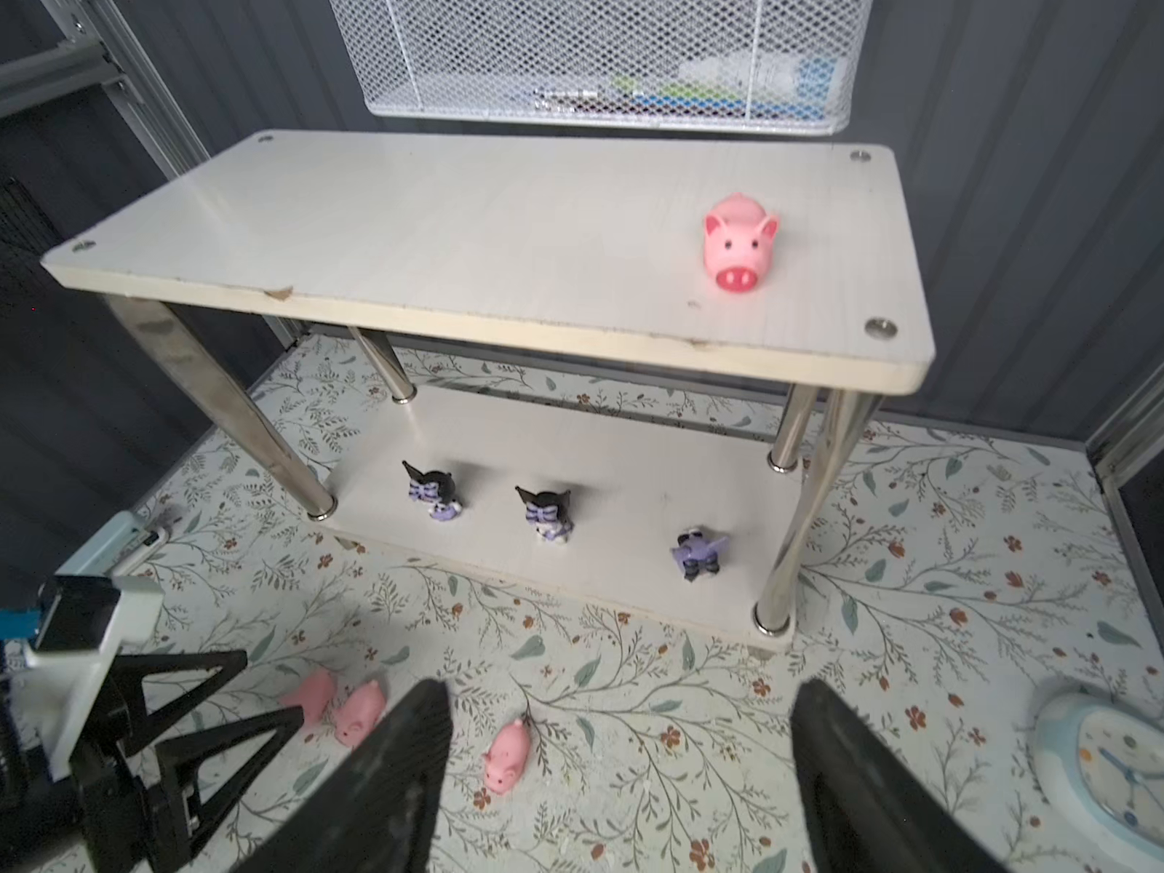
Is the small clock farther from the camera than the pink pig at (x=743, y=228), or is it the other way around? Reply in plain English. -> Comparing the small clock with the pink pig at (x=743, y=228), the object at greater depth is the small clock.
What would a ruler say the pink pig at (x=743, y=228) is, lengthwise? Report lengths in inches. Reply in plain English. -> In the real world, the longest dimension of the pink pig at (x=743, y=228) is about 1.7 in.
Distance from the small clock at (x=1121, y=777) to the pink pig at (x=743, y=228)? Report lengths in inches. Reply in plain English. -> The 3D distance between the pink pig at (x=743, y=228) and the small clock at (x=1121, y=777) comes to 18.6 in.
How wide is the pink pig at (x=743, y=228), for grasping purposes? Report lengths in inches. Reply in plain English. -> A grasp on the pink pig at (x=743, y=228) requires a jaw opening of about 1.1 in.
